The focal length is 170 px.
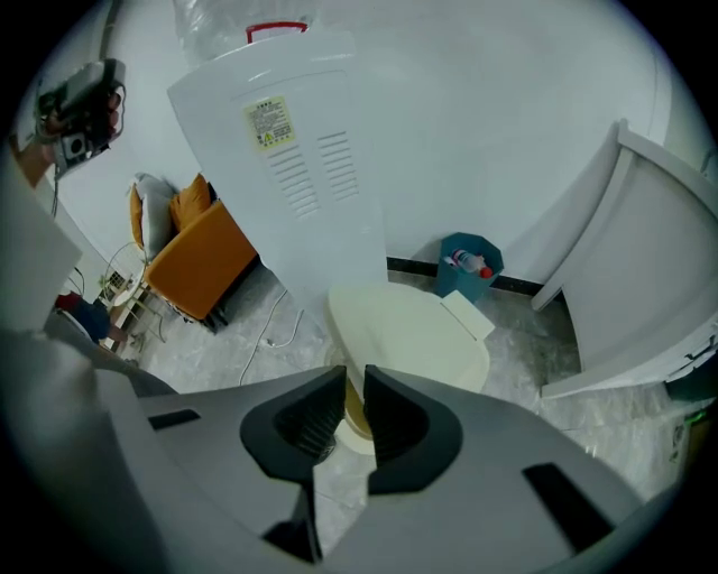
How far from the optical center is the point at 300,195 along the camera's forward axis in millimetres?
262

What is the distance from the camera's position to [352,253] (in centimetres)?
40.0

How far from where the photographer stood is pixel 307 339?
757 mm

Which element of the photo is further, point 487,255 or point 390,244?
point 390,244

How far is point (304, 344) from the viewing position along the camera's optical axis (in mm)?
744

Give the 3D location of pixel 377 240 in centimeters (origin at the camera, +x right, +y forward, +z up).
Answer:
(4.0, 40.3, 10.5)

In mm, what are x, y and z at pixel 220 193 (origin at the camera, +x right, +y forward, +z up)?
(-215, 197, 138)

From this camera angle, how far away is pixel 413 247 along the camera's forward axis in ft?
2.293

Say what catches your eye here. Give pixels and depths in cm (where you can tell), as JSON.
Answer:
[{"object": "small blue bin", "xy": [466, 264], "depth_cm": 51.0}, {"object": "lid", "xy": [410, 331]}]

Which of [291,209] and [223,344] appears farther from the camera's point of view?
[223,344]

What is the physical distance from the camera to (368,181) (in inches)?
11.67

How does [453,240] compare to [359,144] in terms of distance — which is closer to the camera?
[359,144]

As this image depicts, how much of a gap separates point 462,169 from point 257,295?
3.890ft

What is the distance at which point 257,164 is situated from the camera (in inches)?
7.81

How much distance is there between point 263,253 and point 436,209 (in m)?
0.543

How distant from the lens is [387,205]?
59.1 centimetres

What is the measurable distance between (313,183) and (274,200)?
72 mm

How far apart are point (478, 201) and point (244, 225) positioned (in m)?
0.631
